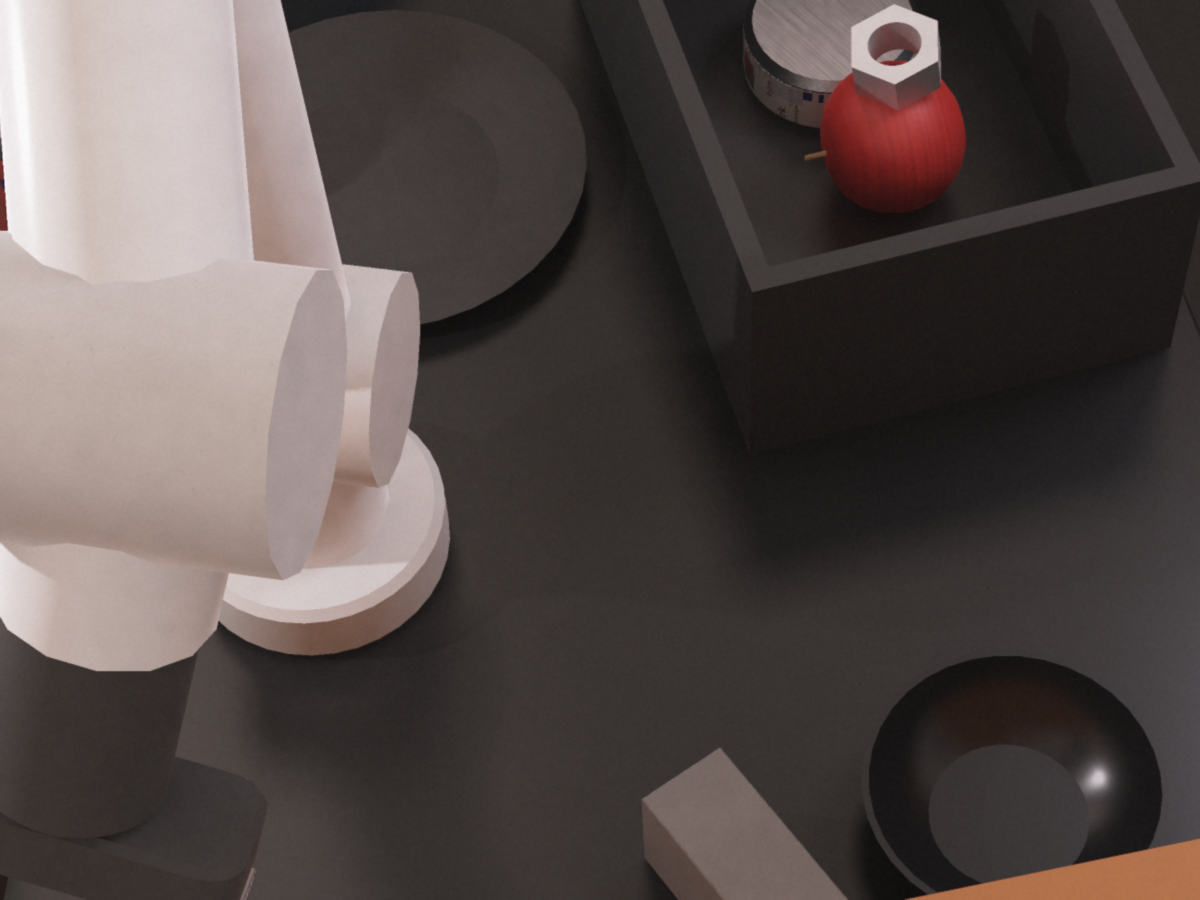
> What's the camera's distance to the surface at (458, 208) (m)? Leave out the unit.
1.35
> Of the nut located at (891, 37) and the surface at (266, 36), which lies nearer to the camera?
surface at (266, 36)
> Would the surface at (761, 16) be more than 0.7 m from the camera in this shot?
Yes.
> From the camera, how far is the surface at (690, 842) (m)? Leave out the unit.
1.10
